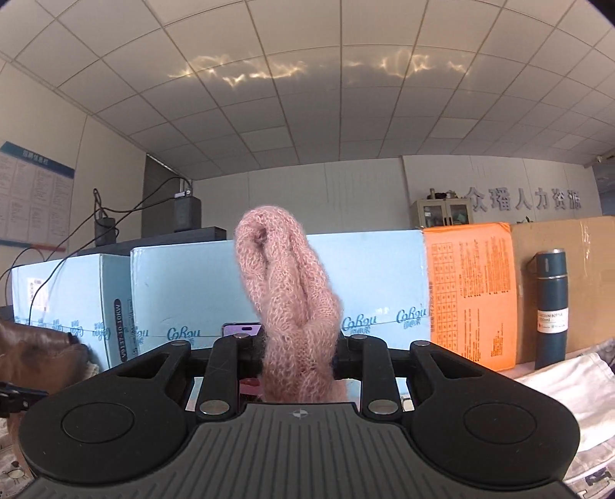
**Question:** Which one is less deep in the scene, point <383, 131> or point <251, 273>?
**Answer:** point <251, 273>

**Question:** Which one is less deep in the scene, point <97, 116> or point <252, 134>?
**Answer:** point <97, 116>

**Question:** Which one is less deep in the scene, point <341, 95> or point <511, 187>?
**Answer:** point <341, 95>

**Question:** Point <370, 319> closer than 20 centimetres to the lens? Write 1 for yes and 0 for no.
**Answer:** 0

